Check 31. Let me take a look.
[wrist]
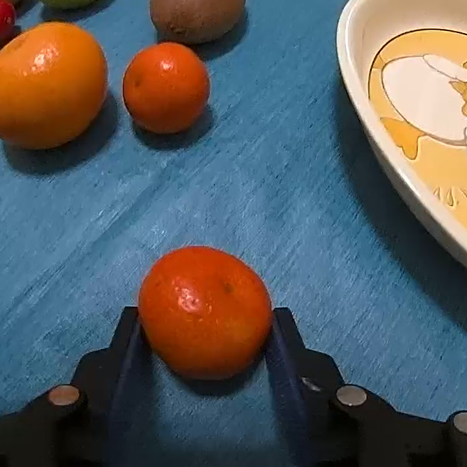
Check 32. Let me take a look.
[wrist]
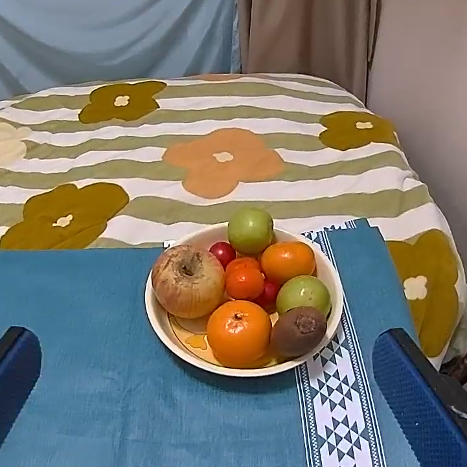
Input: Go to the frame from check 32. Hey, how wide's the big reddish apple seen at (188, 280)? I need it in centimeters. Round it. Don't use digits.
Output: seven centimetres
